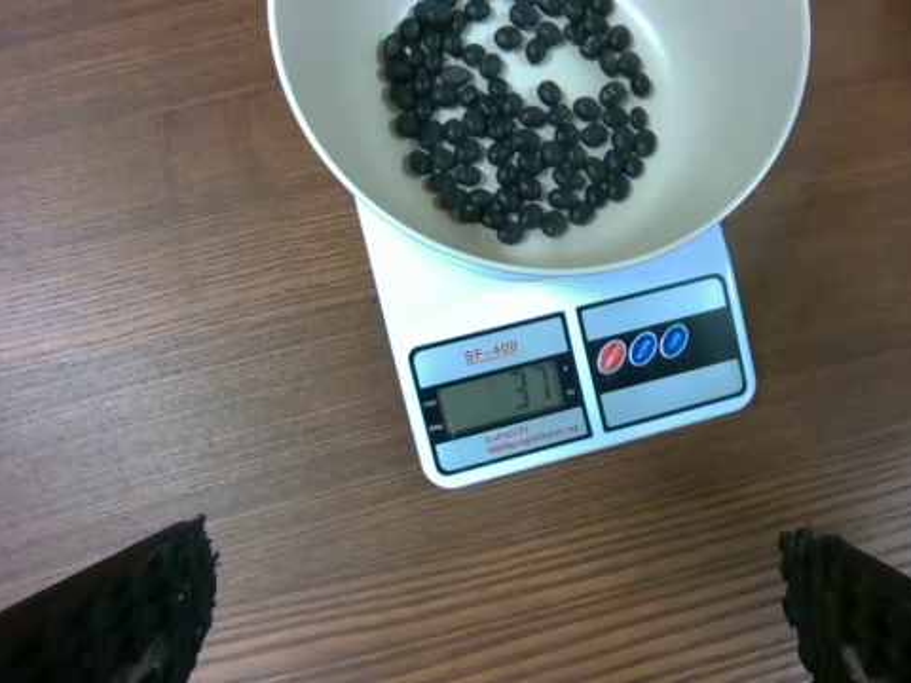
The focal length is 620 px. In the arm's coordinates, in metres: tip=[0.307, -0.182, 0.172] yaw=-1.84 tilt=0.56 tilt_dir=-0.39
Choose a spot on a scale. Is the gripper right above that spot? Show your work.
Scale: at (557, 367)
Going straight down, the gripper lands at: (480, 463)
Error right in the image ≈ 0.031 m
Error up in the image ≈ 0.041 m
Image right, in the arm's axes = (cos(yaw), sin(yaw)) = (cos(-1.84), sin(-1.84)) = (-0.266, -0.964)
Image up, in the arm's axes = (-sin(yaw), cos(yaw)) = (0.964, -0.266)
Move = error right * image right + error up * image up = 0.031 * (-0.266, -0.964) + 0.041 * (0.964, -0.266) = (0.031, -0.041) m
Goal = tip + move = (0.307, -0.182) + (0.031, -0.041) = (0.338, -0.223) m
Distance to move = sqrt(0.031^2 + (-0.041)^2) = 0.051 m
Lined up (within 0.02 m)? 0.051 >= 0.02, so no
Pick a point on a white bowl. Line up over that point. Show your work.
White bowl: at (722, 48)
Going straight down, the gripper lands at: (480, 463)
Error right in the image ≈ 0.085 m
Error up in the image ≈ 0.156 m
Image right, in the arm's axes = (cos(yaw), sin(yaw)) = (cos(-1.84), sin(-1.84)) = (-0.266, -0.964)
Image up, in the arm's axes = (-sin(yaw), cos(yaw)) = (0.964, -0.266)
Move = error right * image right + error up * image up = 0.085 * (-0.266, -0.964) + 0.156 * (0.964, -0.266) = (0.128, -0.123) m
Goal = tip + move = (0.307, -0.182) + (0.128, -0.123) = (0.435, -0.305) m
Distance to move = sqrt(0.128^2 + (-0.123)^2) = 0.178 m
Lined up before the move (within 0.02 m)? 0.178 >= 0.02, so no
